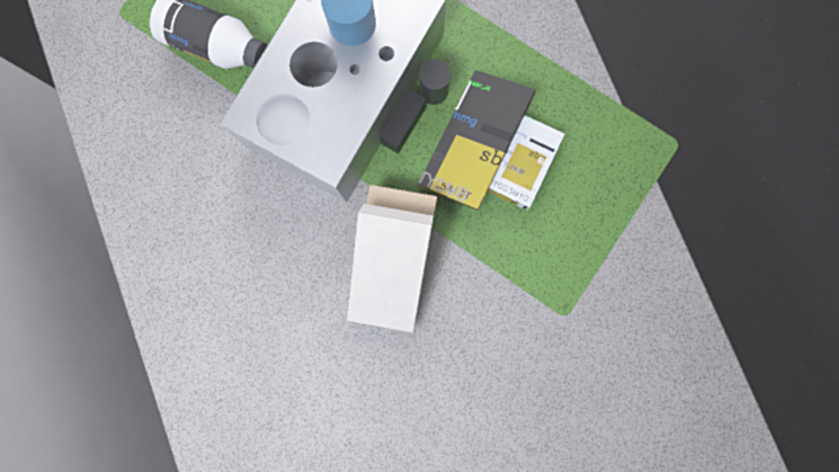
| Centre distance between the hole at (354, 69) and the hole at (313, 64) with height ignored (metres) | 0.040 m |
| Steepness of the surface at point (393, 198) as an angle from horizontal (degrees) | 0 degrees |
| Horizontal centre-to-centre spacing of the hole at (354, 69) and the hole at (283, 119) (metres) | 0.084 m |
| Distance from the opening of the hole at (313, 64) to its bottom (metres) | 0.069 m |
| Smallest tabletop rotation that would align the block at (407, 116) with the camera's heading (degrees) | 32 degrees |
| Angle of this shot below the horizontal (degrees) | 83 degrees |
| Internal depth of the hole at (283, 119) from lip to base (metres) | 0.006 m |
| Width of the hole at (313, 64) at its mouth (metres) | 0.047 m |
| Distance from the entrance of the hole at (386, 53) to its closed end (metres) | 0.024 m |
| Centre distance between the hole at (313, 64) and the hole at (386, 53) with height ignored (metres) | 0.071 m |
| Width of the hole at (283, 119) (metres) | 0.051 m |
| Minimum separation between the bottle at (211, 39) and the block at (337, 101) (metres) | 0.024 m |
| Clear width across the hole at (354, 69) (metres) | 0.011 m |
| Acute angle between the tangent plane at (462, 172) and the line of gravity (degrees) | 75 degrees |
